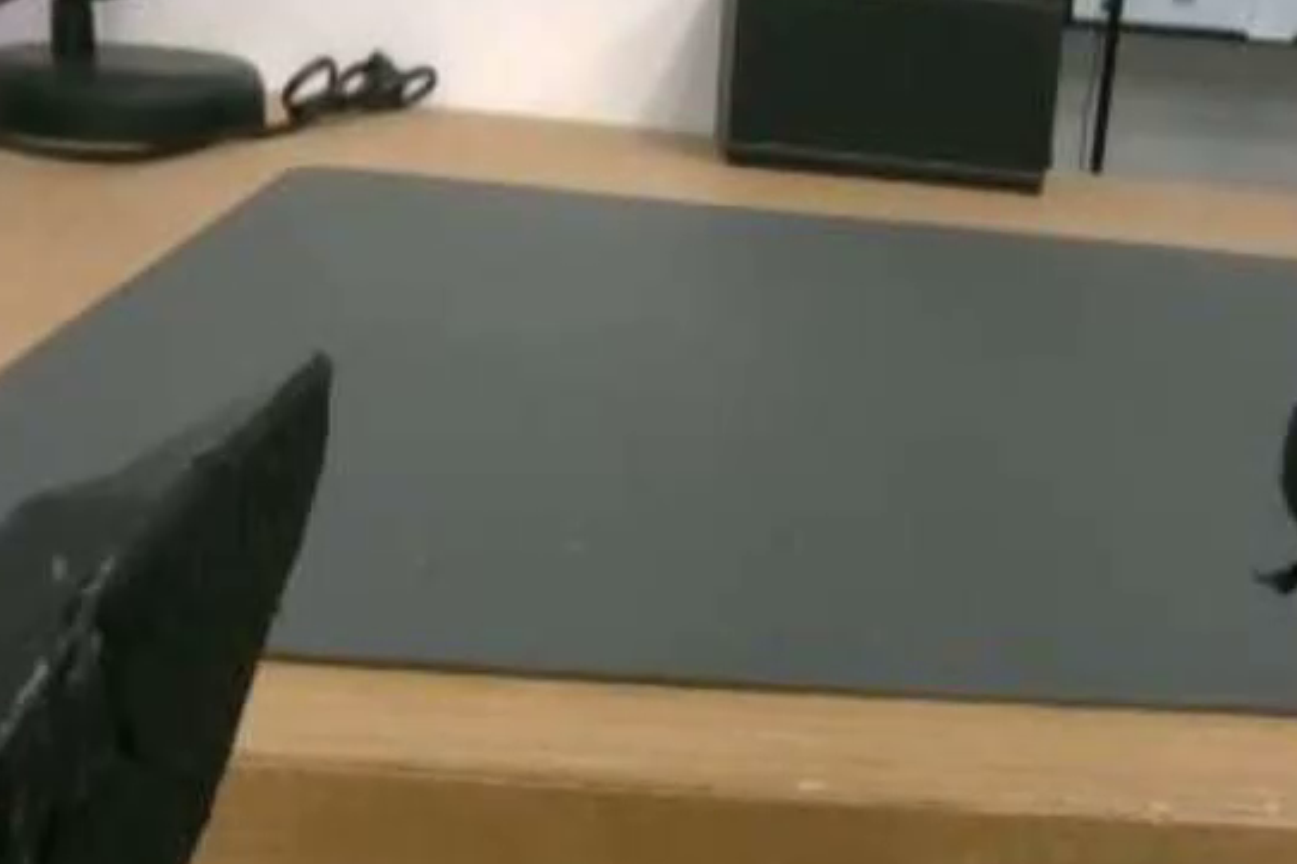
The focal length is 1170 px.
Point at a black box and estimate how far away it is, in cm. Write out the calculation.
Pixel: (884, 72)
Edges: (722, 56), (1056, 87)
Span in pixels = sqrt((1056 - 722)^2 + (87 - 56)^2) = 335 px
Actual span ≈ 21.2 cm
Depth = focal length * actual span / span in pixels = 1170 * 21.2 / 335 = 74.0 cm
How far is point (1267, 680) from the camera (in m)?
0.26
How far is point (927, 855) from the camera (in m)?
0.23
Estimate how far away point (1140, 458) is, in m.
0.36
